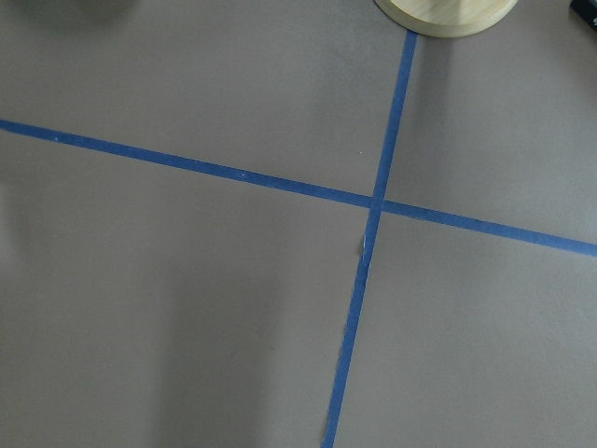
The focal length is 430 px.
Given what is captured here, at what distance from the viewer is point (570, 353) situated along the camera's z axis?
0.363 metres

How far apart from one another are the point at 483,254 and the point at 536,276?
0.160ft

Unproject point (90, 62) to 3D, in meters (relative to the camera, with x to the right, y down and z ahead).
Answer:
(-0.189, -0.145, 0.388)

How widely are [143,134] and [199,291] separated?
0.147 meters

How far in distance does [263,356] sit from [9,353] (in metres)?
0.217

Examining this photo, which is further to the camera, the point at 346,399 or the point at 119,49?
the point at 119,49

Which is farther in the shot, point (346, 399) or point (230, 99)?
point (230, 99)

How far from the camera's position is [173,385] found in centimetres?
36.4

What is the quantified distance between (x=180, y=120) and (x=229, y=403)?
24.8cm

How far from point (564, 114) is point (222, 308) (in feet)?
1.132

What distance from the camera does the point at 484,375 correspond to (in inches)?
14.26

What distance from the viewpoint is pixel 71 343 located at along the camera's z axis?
0.367 m

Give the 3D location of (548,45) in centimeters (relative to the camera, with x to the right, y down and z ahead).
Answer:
(22.3, -15.9, 38.6)

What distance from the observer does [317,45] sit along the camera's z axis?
1.272ft

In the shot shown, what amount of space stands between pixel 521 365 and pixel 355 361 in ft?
0.459

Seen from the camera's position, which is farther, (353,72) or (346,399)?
(353,72)

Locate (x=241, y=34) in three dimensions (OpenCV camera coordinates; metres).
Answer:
(-0.053, -0.170, 0.389)

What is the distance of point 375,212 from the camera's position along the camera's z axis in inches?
14.74

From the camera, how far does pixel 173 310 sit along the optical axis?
0.369 meters

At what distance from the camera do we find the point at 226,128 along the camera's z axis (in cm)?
38.2

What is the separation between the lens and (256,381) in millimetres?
363
